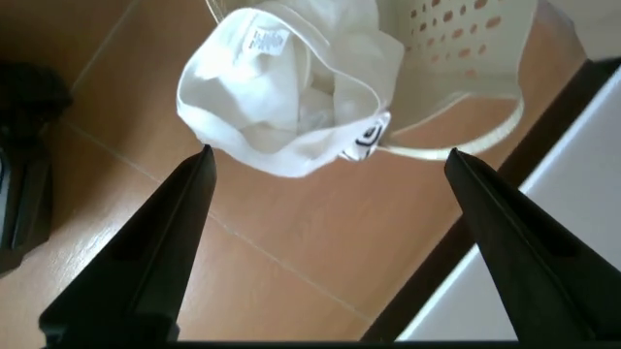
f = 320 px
Operator: Give me the depth of the spot at pixel (579,151). Tell me briefly.
Robot: Its depth is about 582 millimetres.
Operator: Give me the depth of the spot at pixel (188,23). Tell me briefly.
Robot: Its depth is about 611 millimetres.
Operator: Give me the depth of the spot at pixel (291,69). Tell me briefly.
Robot: Its depth is about 316 millimetres.
Operator: Give me the depth of the spot at pixel (217,332). Tell me briefly.
Robot: Its depth is about 696 millimetres.
Operator: Give me the depth of the spot at pixel (465,275). Tell me briefly.
Robot: Its depth is about 652 millimetres.
Operator: Give me the depth of the spot at pixel (382,193). Tell me briefly.
Robot: Its depth is about 742 millimetres.
Operator: What's the depth of the spot at pixel (421,212) in this frame? Tell me briefly.
Robot: Looks like 761 millimetres.
